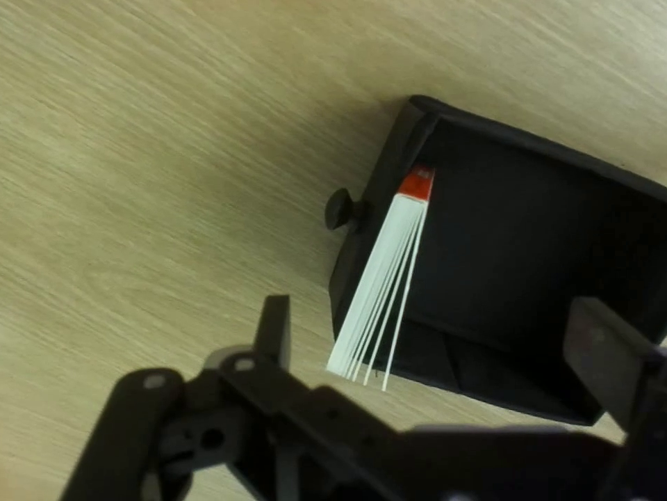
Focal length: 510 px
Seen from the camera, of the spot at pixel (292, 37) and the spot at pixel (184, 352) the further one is the spot at pixel (184, 352).
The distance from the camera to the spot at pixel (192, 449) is 4 inches.
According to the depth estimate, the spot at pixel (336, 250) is 13 inches from the camera.
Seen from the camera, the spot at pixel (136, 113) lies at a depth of 11 inches.
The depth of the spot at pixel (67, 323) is 13 inches.
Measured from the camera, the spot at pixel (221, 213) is 12 inches away.
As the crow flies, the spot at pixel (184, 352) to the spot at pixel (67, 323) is 3 inches.
